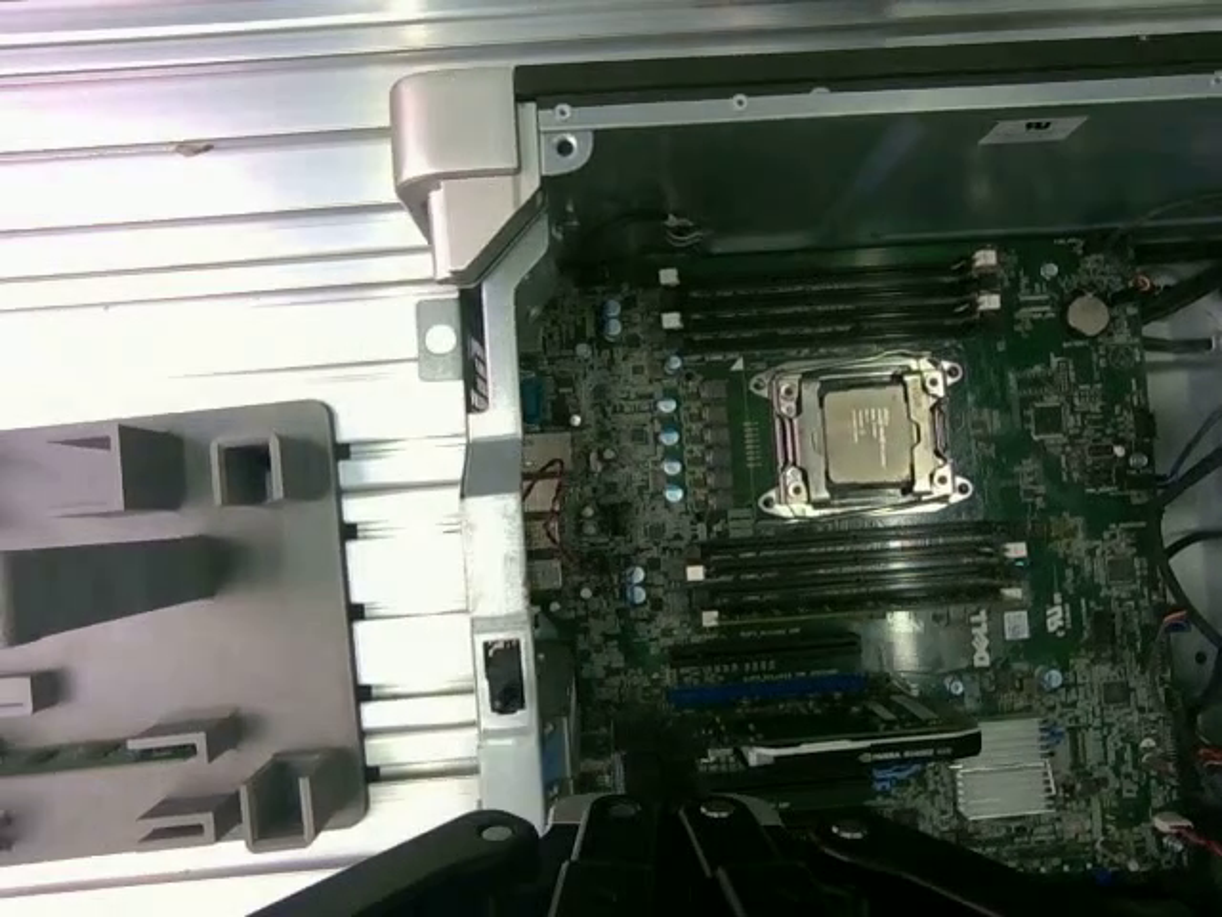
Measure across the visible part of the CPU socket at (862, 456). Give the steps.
True size ≈ 7.3 cm
Opposite edges: (855, 357), (866, 512)
Apparent size = √((866 - 855)² + (512 - 357)²) = 155 px
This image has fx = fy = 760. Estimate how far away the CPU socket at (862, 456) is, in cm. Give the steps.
Distance = focal length × true size / apparent size = 760 × 7.3 / 155 = 35.8 cm
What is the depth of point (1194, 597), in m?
0.363
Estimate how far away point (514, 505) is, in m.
0.205
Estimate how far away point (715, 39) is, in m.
0.379
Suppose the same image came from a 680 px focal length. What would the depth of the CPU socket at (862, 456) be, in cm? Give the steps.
Distance = focal length × true size / apparent size = 680 × 7.3 / 155 = 32.0 cm
